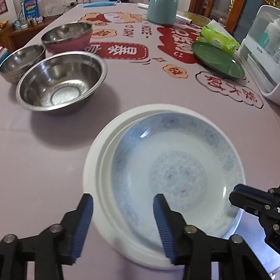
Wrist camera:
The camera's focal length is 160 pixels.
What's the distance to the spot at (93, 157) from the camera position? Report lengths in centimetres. Depth: 18.9 centimetres.
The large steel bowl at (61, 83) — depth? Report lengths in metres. 0.271 metres from the camera.
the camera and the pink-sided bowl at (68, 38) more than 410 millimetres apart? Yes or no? No
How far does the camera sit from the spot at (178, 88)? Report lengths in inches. It's about 12.0 inches away.
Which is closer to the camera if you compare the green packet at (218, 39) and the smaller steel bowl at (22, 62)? The smaller steel bowl is closest.
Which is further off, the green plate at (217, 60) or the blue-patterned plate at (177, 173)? The green plate is further away.
